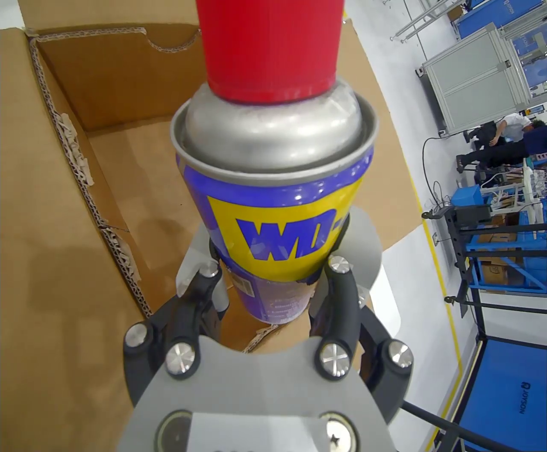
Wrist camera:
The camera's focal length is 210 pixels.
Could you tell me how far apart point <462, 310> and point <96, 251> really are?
Roughly 3497mm.

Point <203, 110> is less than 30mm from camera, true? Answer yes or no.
No.

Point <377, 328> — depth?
Roughly 76mm.

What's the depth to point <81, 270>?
Roughly 124mm.

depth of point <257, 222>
Roughly 62mm.

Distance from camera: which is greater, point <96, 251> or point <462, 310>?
Point <462, 310>.

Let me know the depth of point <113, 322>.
Roughly 130mm.

